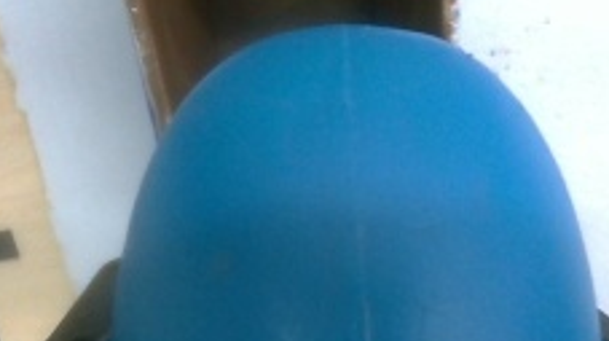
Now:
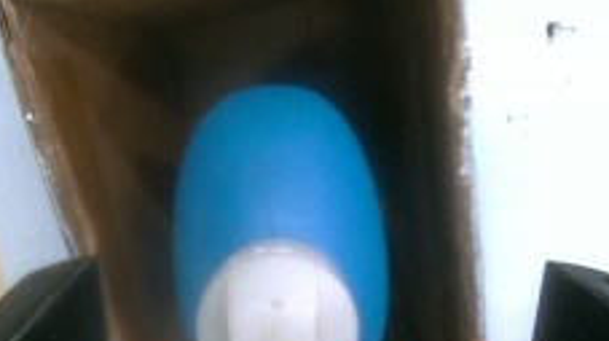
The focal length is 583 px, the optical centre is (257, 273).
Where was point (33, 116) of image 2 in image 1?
[135, 8]
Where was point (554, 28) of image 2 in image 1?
out of view
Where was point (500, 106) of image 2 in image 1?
[486, 41]
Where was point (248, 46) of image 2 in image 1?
out of view
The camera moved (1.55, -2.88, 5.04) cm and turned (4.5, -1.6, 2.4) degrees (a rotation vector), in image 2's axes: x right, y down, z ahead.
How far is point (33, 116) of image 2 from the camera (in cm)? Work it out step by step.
Match in image 1: (135, 8)
Lens distortion: small
With the camera's turn undone = (135, 8) rotated by (-4.5, 1.6, -2.4) degrees = (146, 67)
Parallax in x = 146 - 33 = 113 px
Pixels from centre = 146 - 257 = -111 px
Depth = (focal length * move right - pixels from centre * move ahead) / parallax = (583 * 1.55 - (-111) * 5.04) / 113 = (903.65 - (-559.44)) / 113 = 1463.09 / 113 = 12.9 cm
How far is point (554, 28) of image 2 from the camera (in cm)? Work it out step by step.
Match in image 1: out of view, so can't triangulate
Estimated depth ~ 26.6 cm
